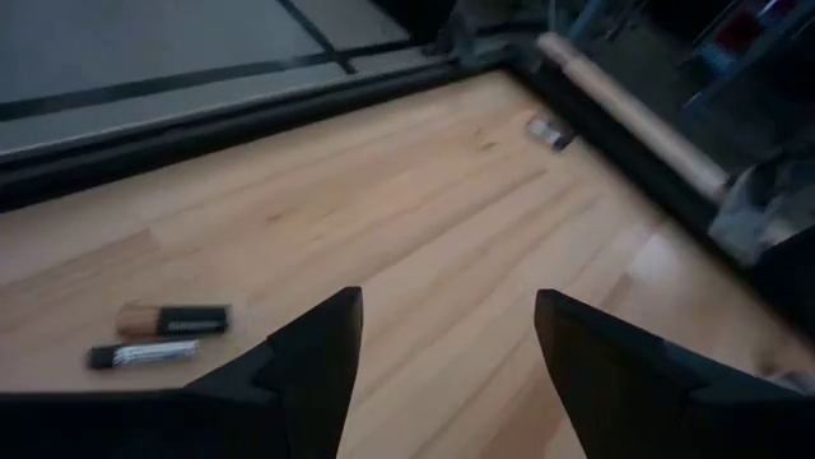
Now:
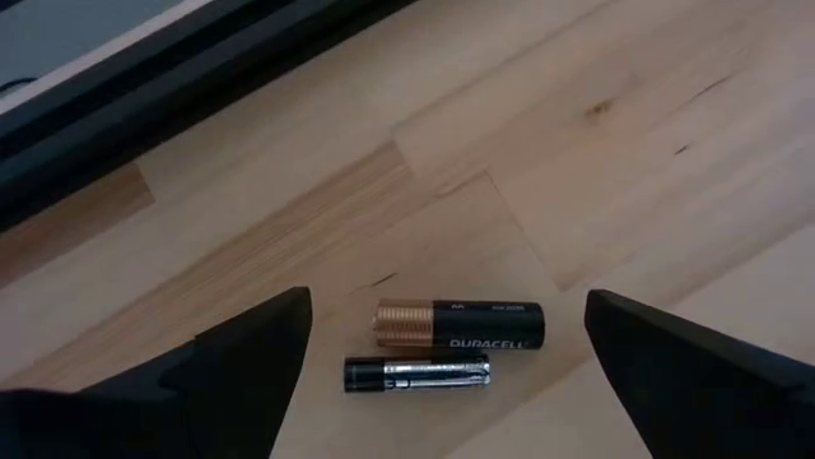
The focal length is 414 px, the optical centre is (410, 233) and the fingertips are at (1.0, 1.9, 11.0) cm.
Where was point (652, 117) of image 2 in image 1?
[301, 223]
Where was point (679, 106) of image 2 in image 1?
[315, 219]
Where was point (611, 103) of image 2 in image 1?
[281, 216]
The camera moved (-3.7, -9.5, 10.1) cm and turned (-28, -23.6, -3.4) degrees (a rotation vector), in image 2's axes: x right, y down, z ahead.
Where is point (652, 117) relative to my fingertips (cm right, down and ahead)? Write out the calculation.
In image 1: (301, 223)
Lens distortion: small
Corrected for the turn = (301, 223) rotated by (28, 23.6, 3.4) degrees = (483, -2)
Shift in x = 483 - 652 = -169 px
Pixels from centre = 483 - 410 = 73 px
Depth = (focal length × move right - pixels from centre × move ahead) / shift = (414 × (-3.7) - 73 × 10.1) / (-169) = (-1531.8 - 737.3) / (-169) = -2269.1 / (-169) = 13.4 cm
Right of the camera = (x - centre x) × depth / focal length = (652 - 410) × 13.4 / 414 = 7.8 cm
Down from the camera = (y - centre y) × depth / focal length = (117 - 233) × 13.4 / 414 = -3.8 cm
Offset = (right, down, depth) - fingertips = (7.8, -3.8, 13.4) - (1.0, 1.9, 11.0) = (6.8, -5.7, 2.4) cm
Between the fingers? no
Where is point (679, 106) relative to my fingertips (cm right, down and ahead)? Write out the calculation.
In image 1: (315, 219)
Lens distortion: small
Corrected for the turn = (315, 219) rotated by (28, 23.6, 3.4) degrees = (499, -9)
Shift in x = 499 - 679 = -180 px
Pixels from centre = 499 - 410 = 89 px
Depth = (focal length × move right - pixels from centre × move ahead) / shift = (414 × (-3.7) - 89 × 10.1) / (-180) = (-1531.8 - 898.9) / (-180) = -2430.7 / (-180) = 13.5 cm
Right of the camera = (x - centre x) × depth / focal length = (679 - 410) × 13.5 / 414 = 8.8 cm
Down from the camera = (y - centre y) × depth / focal length = (106 - 233) × 13.5 / 414 = -4.1 cm
Offset = (right, down, depth) - fingertips = (8.8, -4.1, 13.5) - (1.0, 1.9, 11.0) = (7.8, -6.0, 2.5) cm
Between the fingers? no
